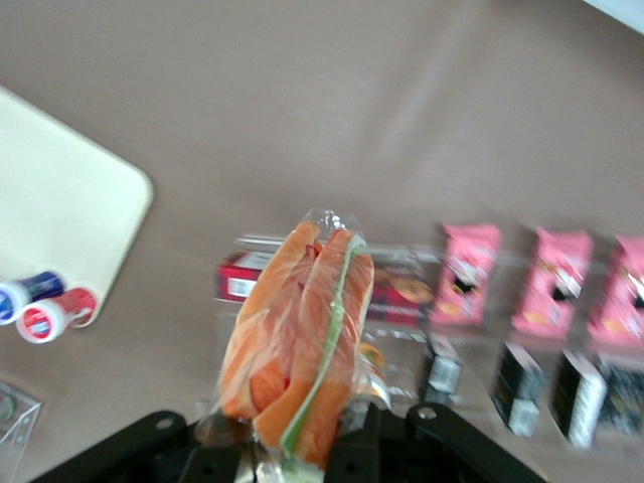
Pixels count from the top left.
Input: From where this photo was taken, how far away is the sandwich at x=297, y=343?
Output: Approx. 4.9 inches.
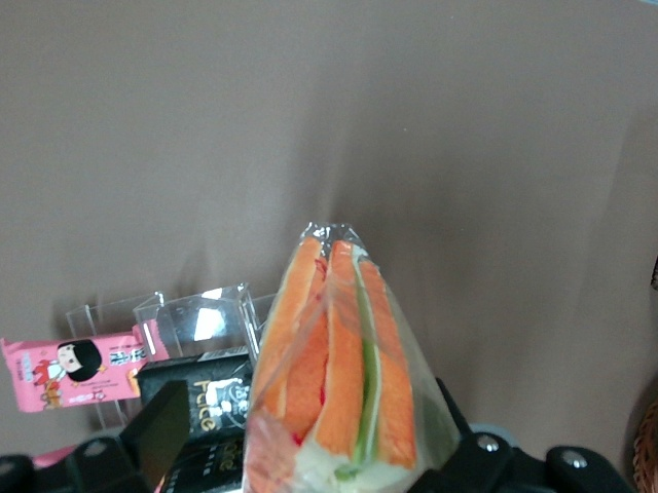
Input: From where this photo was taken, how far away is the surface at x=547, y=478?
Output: Approx. 3.6 inches.
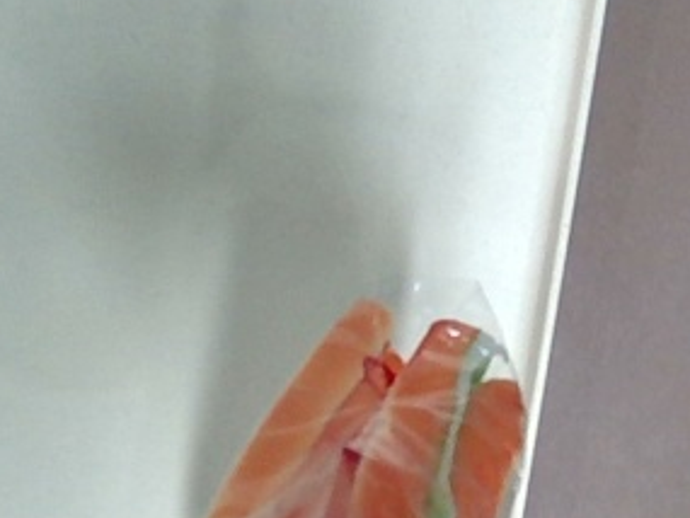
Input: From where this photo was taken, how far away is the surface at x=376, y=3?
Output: Approx. 11.7 inches.
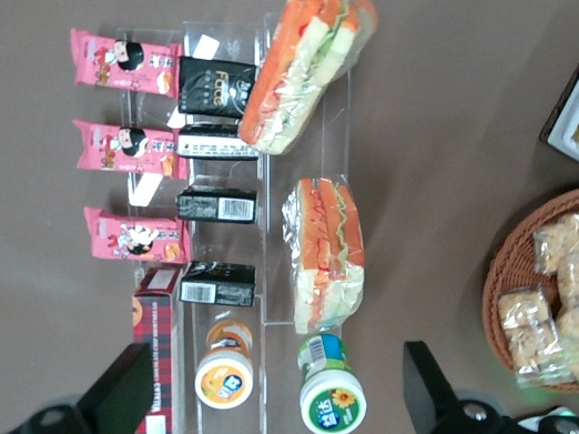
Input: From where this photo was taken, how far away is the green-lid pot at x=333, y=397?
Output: Approx. 14.1 inches.
